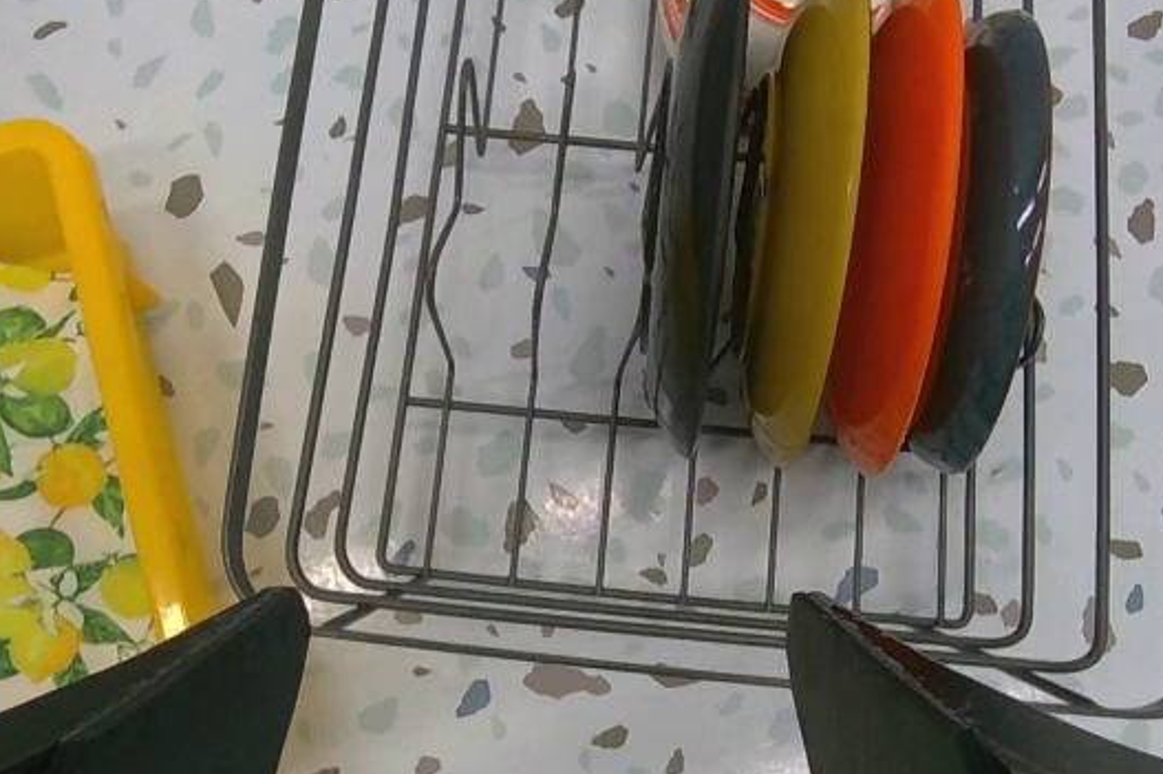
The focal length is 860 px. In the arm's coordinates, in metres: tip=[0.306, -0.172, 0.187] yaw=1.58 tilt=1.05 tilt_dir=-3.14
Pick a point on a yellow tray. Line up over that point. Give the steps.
Yellow tray: at (7, 195)
Going straight down, the gripper lands at: (557, 631)
Offset right in the picture ≈ -0.190 m
Offset up in the picture ≈ 0.145 m
Picture right, in the arm's axes = (cos(yaw), sin(yaw)) = (cos(1.58), sin(1.58)) = (-0.009, 1.000)
Picture up, in the arm's axes = (-sin(yaw), cos(yaw)) = (-1.000, -0.009)
Move = offset right * picture right + offset up * picture up = -0.190 * (-0.009, 1.000) + 0.145 * (-1.000, -0.009) = (-0.143, -0.191) m
New position = tip + move = (0.306, -0.172) + (-0.143, -0.191) = (0.163, -0.363) m
Distance to move = sqrt((-0.143)^2 + (-0.191)^2) = 0.239 m
Lined up to begin with (within 0.02 m)? 0.239 >= 0.02, so no
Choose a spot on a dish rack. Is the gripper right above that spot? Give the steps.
Dish rack: at (486, 495)
Going straight down, the gripper lands at: (557, 631)
Offset right in the picture ≈ -0.028 m
Offset up in the picture ≈ 0.050 m
Picture right, in the arm's axes = (cos(yaw), sin(yaw)) = (cos(1.58), sin(1.58)) = (-0.009, 1.000)
Picture up, in the arm's axes = (-sin(yaw), cos(yaw)) = (-1.000, -0.009)
Move = offset right * picture right + offset up * picture up = -0.028 * (-0.009, 1.000) + 0.050 * (-1.000, -0.009) = (-0.050, -0.028) m
New position = tip + move = (0.306, -0.172) + (-0.050, -0.028) = (0.256, -0.200) m
Distance to move = sqrt((-0.050)^2 + (-0.028)^2) = 0.057 m
Lined up (within 0.02 m)? 0.057 >= 0.02, so no
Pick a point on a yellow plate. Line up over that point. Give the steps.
Yellow plate: at (822, 80)
Going straight down, the gripper lands at: (557, 631)
Offset right in the picture ≈ 0.064 m
Offset up in the picture ≈ 0.126 m
Picture right, in the arm's axes = (cos(yaw), sin(yaw)) = (cos(1.58), sin(1.58)) = (-0.009, 1.000)
Picture up, in the arm's axes = (-sin(yaw), cos(yaw)) = (-1.000, -0.009)
Move = offset right * picture right + offset up * picture up = 0.064 * (-0.009, 1.000) + 0.126 * (-1.000, -0.009) = (-0.127, 0.063) m
New position = tip + move = (0.306, -0.172) + (-0.127, 0.063) = (0.179, -0.109) m
Distance to move = sqrt((-0.127)^2 + 0.063^2) = 0.142 m
Lined up to begin with (within 0.02 m)? 0.142 >= 0.02, so no
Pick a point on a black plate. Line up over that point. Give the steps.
Black plate: at (1007, 62)
Going straight down, the gripper lands at: (557, 631)
Offset right in the picture ≈ 0.117 m
Offset up in the picture ≈ 0.143 m
Picture right, in the arm's axes = (cos(yaw), sin(yaw)) = (cos(1.58), sin(1.58)) = (-0.009, 1.000)
Picture up, in the arm's axes = (-sin(yaw), cos(yaw)) = (-1.000, -0.009)
Move = offset right * picture right + offset up * picture up = 0.117 * (-0.009, 1.000) + 0.143 * (-1.000, -0.009) = (-0.144, 0.116) m
New position = tip + move = (0.306, -0.172) + (-0.144, 0.116) = (0.162, -0.056) m
Distance to move = sqrt((-0.144)^2 + 0.116^2) = 0.185 m
Lined up to begin with (within 0.02 m)? 0.185 >= 0.02, so no
